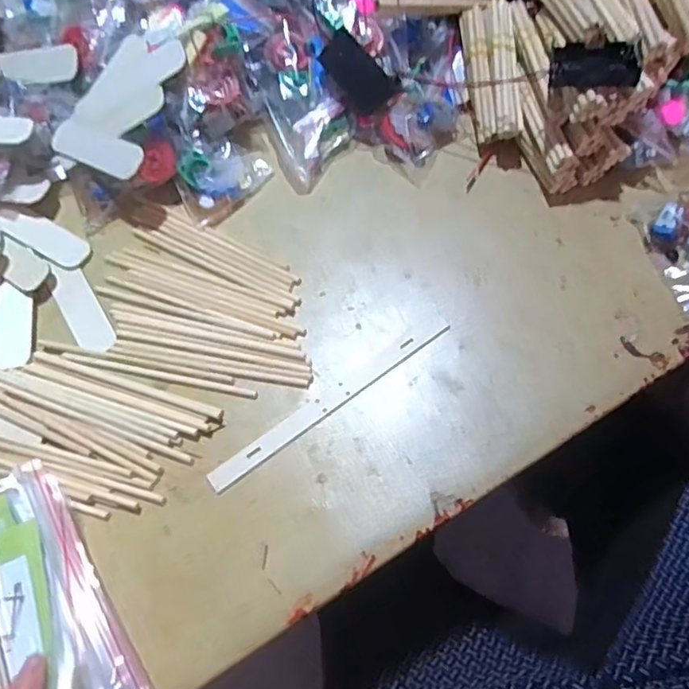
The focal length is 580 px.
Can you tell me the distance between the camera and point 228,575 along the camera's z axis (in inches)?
14.40

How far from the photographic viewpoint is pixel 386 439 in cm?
38.9

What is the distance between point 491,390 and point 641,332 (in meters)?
0.12

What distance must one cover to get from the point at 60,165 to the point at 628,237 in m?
0.46

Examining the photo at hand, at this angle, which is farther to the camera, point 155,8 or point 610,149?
point 155,8

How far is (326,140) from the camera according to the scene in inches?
19.13

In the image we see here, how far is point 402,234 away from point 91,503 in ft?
0.96

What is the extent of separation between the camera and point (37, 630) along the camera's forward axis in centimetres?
32.8

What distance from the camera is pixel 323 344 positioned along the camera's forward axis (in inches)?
16.69

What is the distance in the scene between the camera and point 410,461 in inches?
15.01

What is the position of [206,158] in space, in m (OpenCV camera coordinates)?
(-0.108, -0.145, 0.476)

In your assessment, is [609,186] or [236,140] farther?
[236,140]

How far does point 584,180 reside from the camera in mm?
452

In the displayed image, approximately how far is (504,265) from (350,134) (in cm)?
17.1

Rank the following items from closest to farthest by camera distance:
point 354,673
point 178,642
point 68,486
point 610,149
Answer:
point 178,642
point 68,486
point 610,149
point 354,673

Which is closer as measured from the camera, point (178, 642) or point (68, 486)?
point (178, 642)

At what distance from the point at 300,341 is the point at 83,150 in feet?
0.75

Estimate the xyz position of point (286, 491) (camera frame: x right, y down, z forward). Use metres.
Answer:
(-0.038, 0.098, 0.383)

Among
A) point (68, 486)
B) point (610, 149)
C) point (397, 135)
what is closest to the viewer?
point (68, 486)

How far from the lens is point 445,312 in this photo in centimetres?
42.3

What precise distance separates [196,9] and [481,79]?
235 mm

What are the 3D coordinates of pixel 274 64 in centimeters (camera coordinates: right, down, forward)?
(-5.5, -22.4, 48.9)

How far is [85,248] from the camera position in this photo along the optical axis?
477 mm
